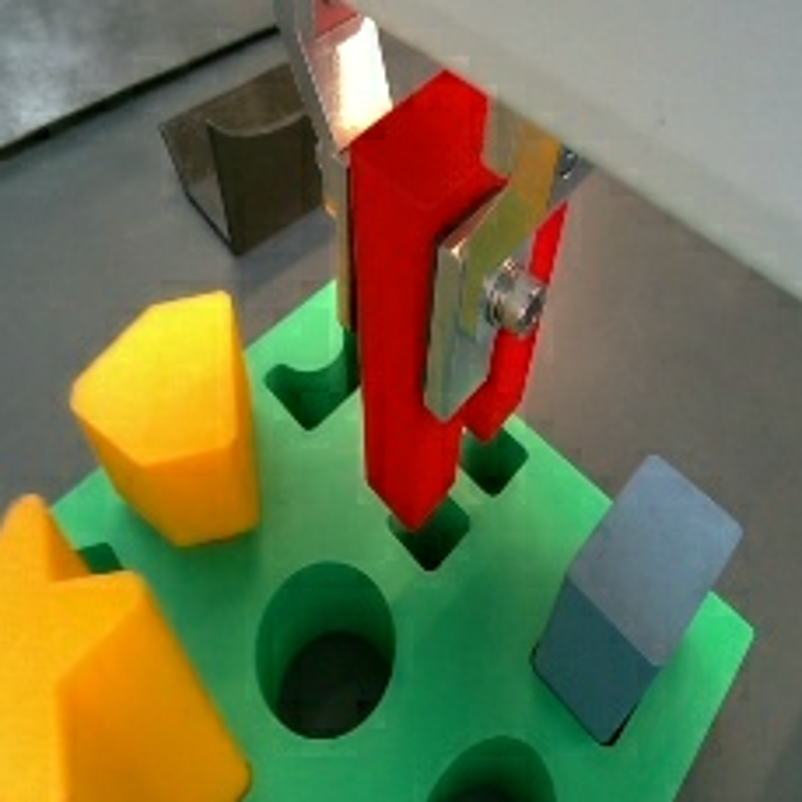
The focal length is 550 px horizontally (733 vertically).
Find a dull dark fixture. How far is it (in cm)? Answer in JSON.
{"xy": [246, 155], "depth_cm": 36.6}
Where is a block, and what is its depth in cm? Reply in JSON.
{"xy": [642, 576], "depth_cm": 16.0}
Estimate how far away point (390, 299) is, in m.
0.131
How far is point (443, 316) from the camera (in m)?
0.123
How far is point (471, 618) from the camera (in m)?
0.209
